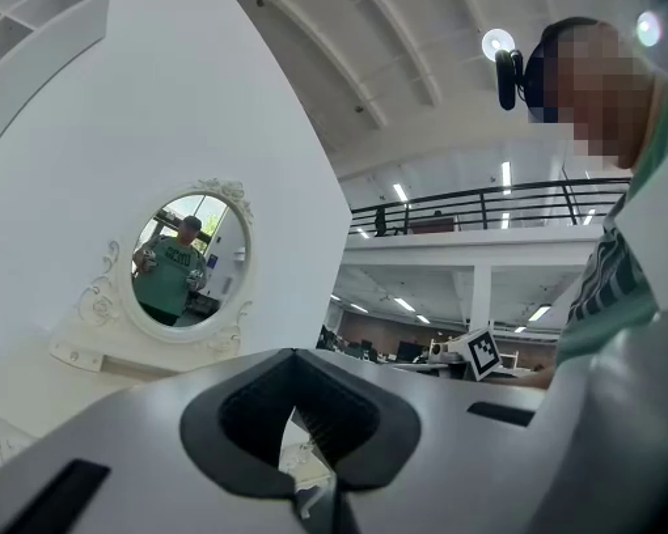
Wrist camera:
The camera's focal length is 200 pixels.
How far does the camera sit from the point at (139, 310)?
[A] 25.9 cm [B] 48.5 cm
B
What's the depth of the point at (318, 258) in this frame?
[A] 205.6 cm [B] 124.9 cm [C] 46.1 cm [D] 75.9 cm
B
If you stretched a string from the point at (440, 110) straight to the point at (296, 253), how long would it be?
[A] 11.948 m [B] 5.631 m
B
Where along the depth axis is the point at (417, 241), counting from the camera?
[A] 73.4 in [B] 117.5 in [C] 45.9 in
B
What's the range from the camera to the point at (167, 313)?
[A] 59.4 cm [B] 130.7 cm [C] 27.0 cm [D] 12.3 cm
A
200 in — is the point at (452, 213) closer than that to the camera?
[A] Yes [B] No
A
